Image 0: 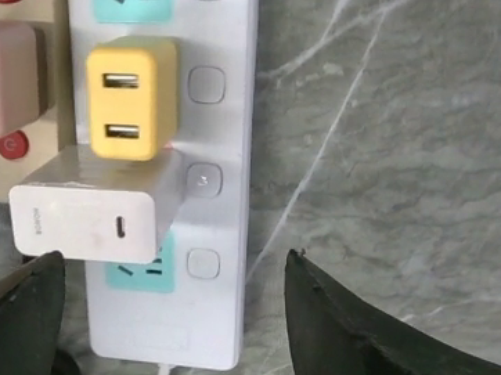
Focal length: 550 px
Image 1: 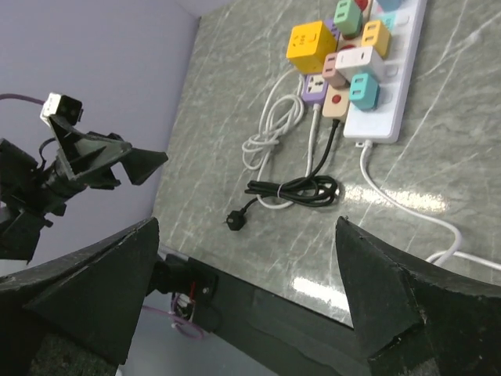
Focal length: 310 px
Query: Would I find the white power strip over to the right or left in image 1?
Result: right
